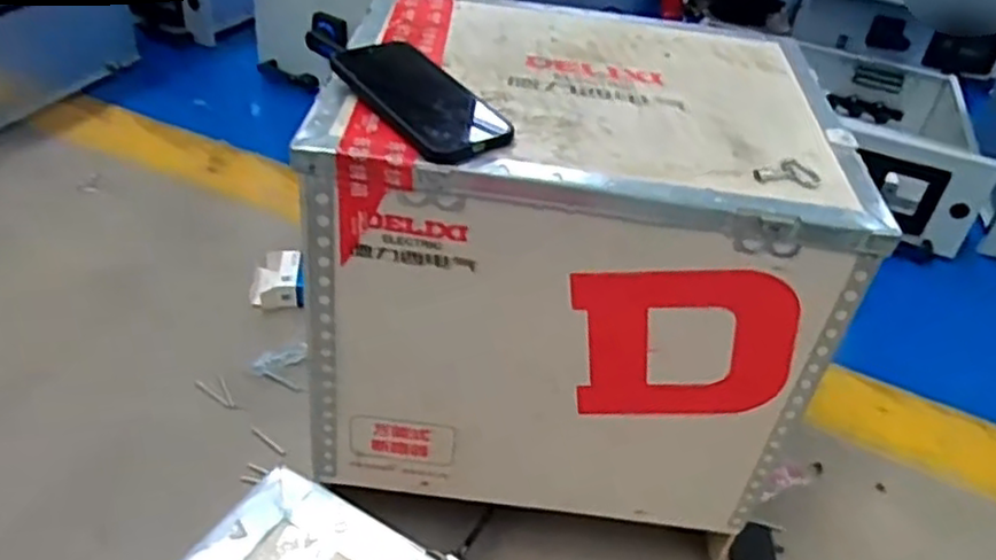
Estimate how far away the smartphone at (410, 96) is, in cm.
64.4
